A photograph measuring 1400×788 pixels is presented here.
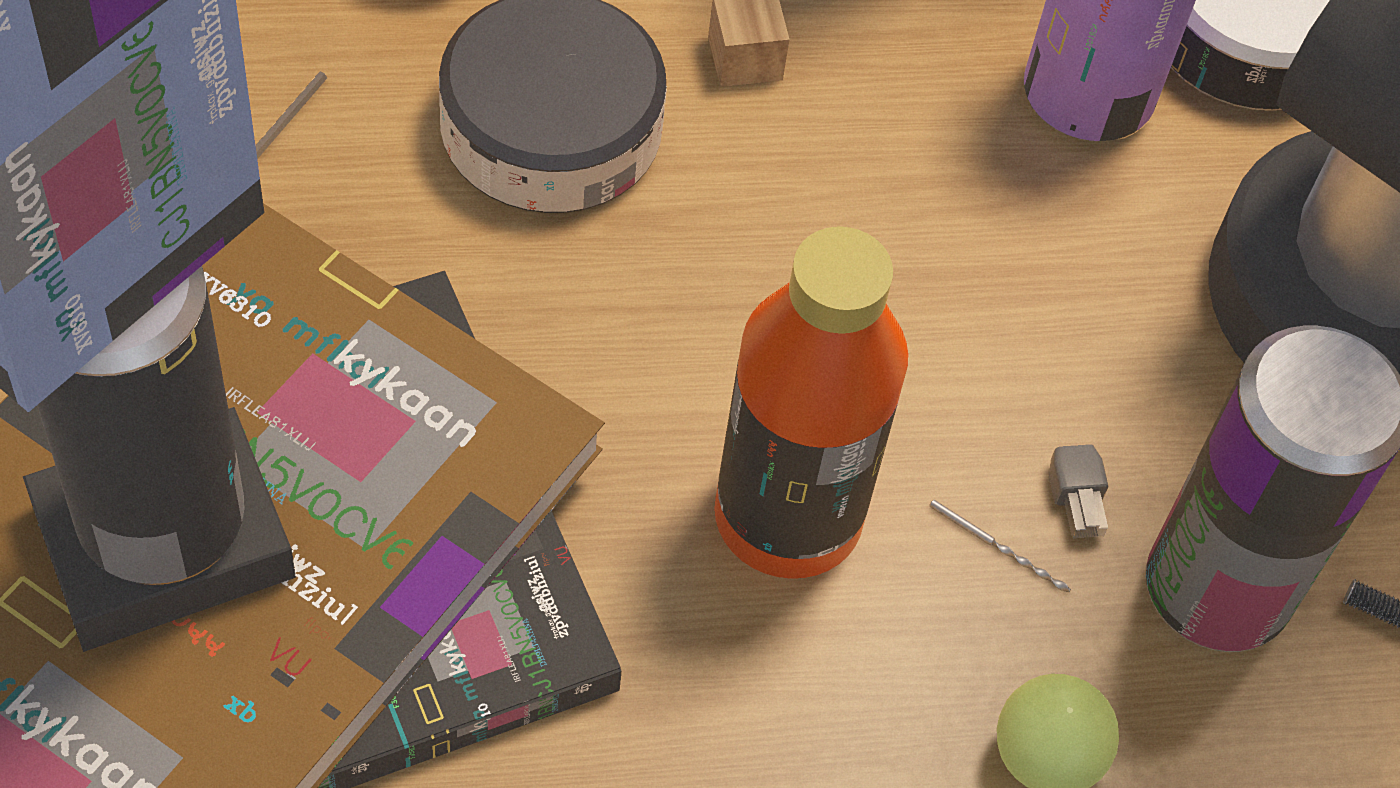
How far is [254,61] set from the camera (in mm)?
950

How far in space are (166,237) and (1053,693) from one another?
1.067 ft

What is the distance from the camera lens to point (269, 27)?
95.9 cm

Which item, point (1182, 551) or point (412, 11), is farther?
point (412, 11)

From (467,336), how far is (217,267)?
9.2cm

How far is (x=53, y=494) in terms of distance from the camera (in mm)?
783

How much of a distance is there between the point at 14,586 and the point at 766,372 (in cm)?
25.2

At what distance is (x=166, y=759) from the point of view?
76.3 cm

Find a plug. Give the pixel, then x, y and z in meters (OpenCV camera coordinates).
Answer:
(1080,488), at (0.134, 0.033, 0.865)

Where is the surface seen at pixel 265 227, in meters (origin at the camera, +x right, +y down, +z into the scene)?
(-0.154, -0.059, 0.868)

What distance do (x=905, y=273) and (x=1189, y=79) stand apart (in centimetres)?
15.0

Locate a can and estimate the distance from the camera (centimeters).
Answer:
(1275,486), 75.2 centimeters

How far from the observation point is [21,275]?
0.60m

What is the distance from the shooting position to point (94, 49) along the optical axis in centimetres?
56.9

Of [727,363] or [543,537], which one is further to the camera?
[727,363]

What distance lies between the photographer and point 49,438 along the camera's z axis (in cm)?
71.0

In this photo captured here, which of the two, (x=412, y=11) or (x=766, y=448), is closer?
(x=766, y=448)

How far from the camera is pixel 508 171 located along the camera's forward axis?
90.1 centimetres

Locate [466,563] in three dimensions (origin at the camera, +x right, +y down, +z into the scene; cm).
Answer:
(-7.7, 5.6, 80.5)
